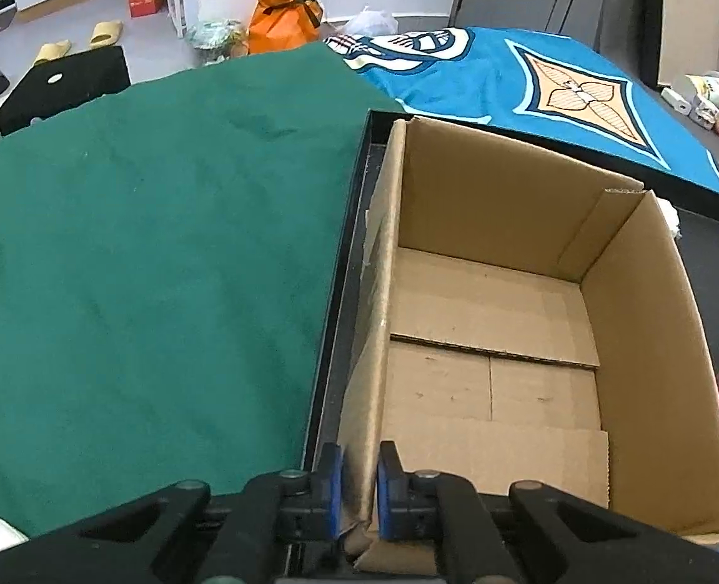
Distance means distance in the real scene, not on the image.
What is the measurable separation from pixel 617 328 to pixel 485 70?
343 mm

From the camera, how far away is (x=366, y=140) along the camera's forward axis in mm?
340

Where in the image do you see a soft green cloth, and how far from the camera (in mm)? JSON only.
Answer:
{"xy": [103, 250], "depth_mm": 289}

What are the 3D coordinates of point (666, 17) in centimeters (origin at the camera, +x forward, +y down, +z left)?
(53.0, -46.1, -48.8)

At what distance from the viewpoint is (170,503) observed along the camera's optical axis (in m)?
0.08

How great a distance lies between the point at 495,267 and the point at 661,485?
15.7cm

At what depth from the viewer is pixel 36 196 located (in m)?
0.32

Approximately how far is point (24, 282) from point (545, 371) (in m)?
0.35

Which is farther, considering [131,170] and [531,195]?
[131,170]

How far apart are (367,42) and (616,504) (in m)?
0.48

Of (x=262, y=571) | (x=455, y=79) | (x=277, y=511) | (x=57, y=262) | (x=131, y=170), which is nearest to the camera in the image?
(x=262, y=571)

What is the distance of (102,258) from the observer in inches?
11.22

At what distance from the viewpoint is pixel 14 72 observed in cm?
126.6

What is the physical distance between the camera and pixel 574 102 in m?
0.45

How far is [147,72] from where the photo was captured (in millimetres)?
1203

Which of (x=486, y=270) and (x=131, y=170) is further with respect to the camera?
(x=131, y=170)

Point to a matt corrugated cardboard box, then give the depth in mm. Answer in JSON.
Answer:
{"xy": [497, 323], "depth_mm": 247}

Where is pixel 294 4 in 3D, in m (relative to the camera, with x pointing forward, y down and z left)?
(1.046, -0.760, 0.167)

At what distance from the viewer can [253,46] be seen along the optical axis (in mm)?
1111
